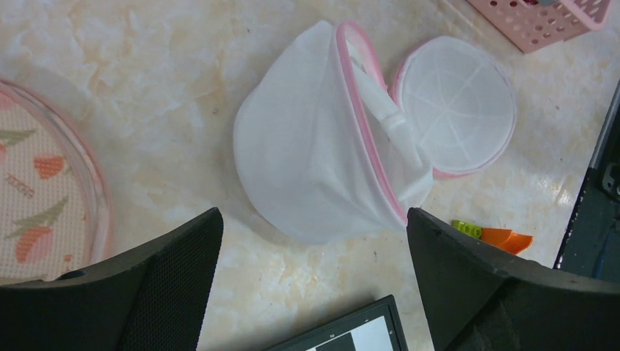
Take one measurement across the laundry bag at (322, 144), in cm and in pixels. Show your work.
Real span ≈ 14.5 cm
Endpoints: (242, 185), (397, 108)
Span in the image = √((397 − 242)² + (185 − 108)²) = 173 px
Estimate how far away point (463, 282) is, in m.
0.09
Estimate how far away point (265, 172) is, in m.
0.24
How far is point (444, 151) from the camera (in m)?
0.35
